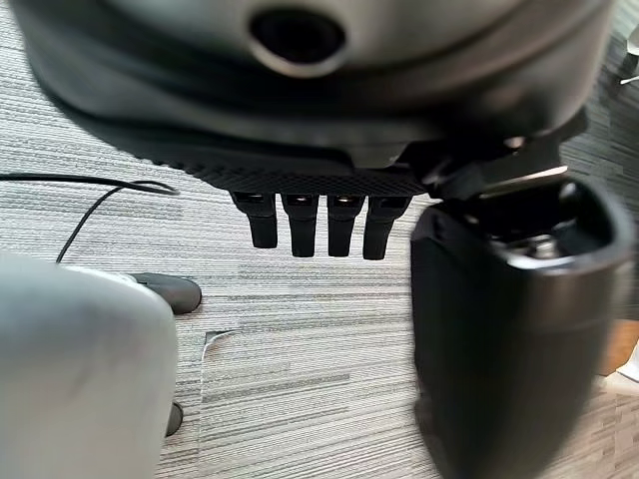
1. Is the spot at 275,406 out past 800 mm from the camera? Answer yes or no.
No.
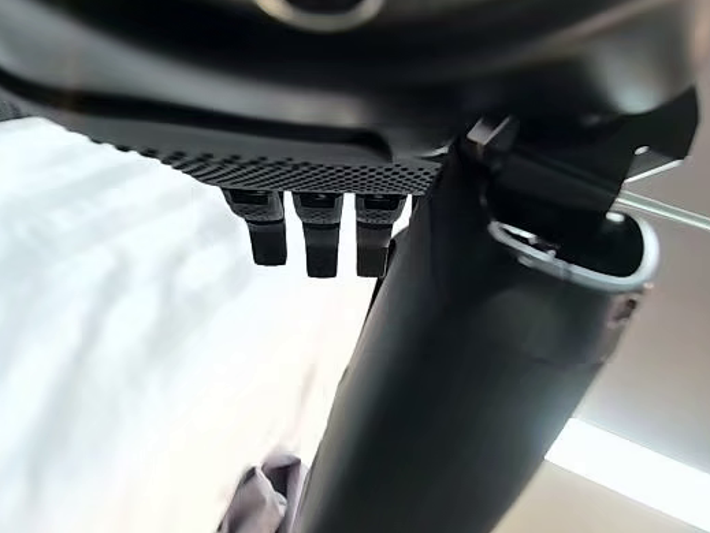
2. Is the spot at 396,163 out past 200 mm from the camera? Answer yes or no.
No.
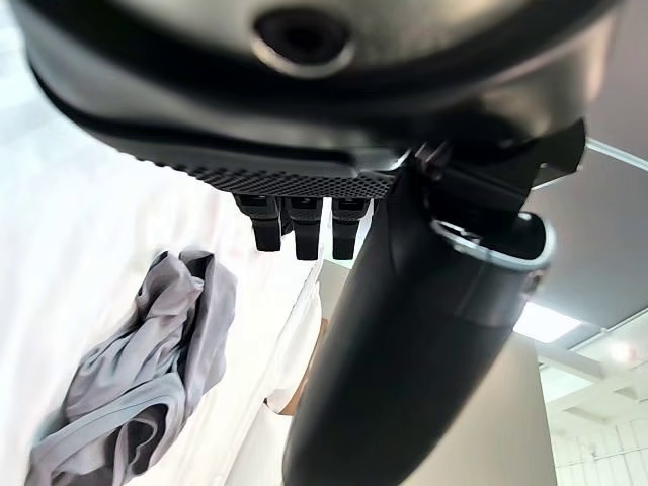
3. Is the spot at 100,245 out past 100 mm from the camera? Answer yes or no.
Yes.
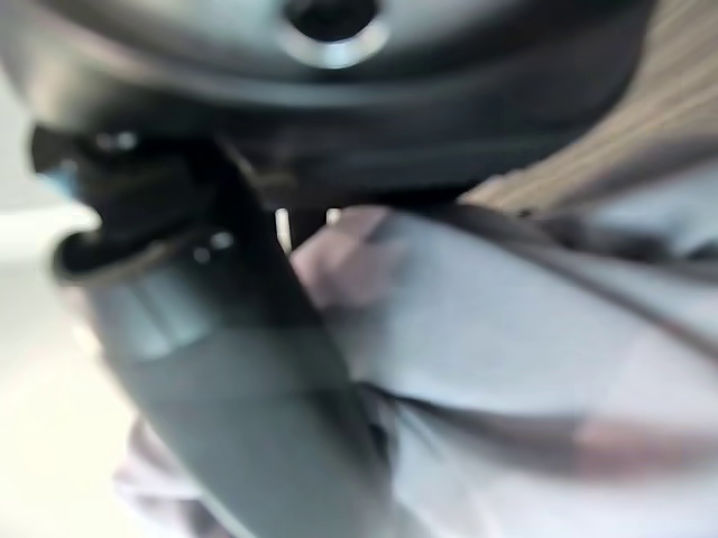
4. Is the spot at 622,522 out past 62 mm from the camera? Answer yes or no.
Yes.
